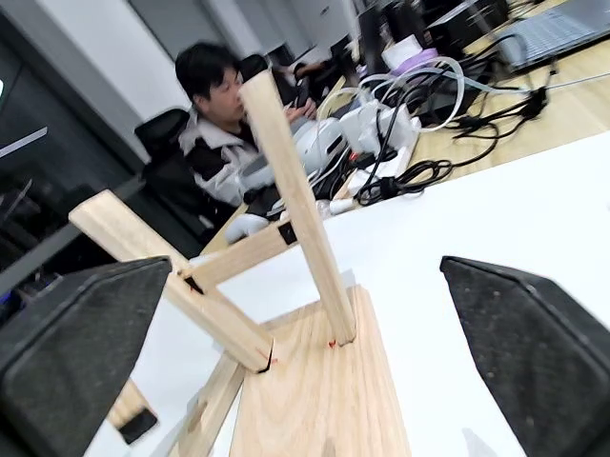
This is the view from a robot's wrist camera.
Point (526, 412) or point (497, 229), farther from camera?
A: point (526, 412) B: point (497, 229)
B
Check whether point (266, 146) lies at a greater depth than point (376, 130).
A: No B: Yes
A
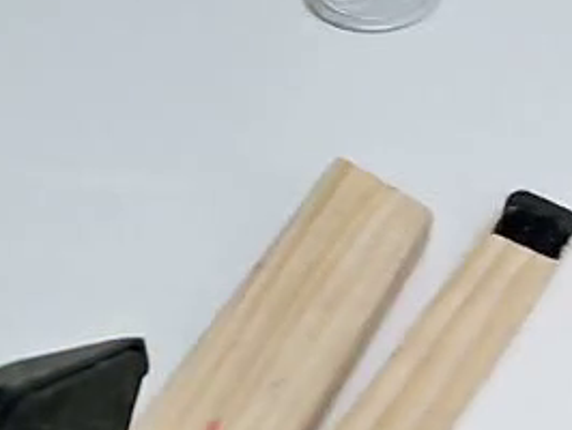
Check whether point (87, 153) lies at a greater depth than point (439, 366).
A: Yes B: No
A
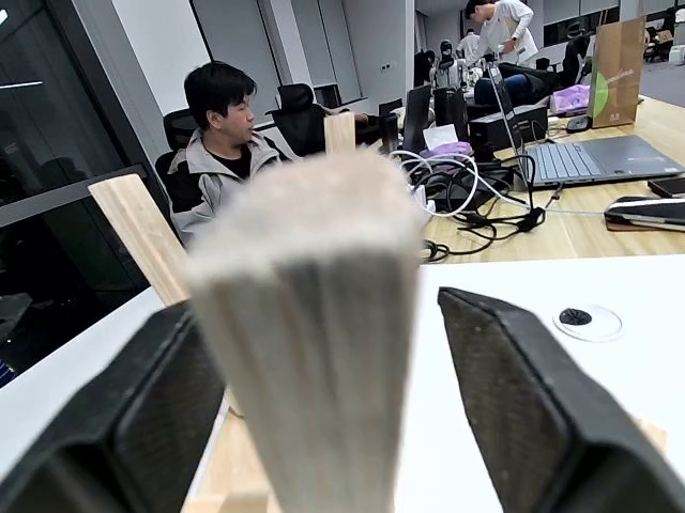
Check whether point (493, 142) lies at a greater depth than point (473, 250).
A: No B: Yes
B
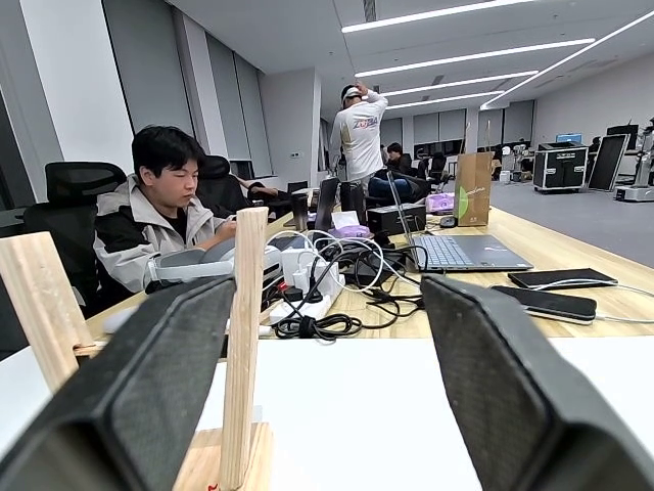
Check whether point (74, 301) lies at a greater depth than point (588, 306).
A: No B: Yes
A
